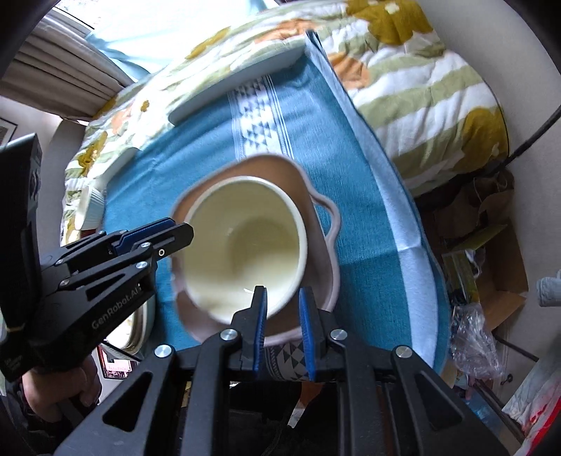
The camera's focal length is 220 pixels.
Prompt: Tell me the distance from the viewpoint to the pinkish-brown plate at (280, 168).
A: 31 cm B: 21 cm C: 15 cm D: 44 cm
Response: C

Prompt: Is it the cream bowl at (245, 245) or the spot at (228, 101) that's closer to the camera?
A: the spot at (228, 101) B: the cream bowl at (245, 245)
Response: B

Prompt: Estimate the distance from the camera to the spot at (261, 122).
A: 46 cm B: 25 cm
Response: B

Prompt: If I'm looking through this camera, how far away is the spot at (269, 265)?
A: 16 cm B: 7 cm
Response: A

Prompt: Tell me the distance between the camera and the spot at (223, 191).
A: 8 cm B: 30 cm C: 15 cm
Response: C

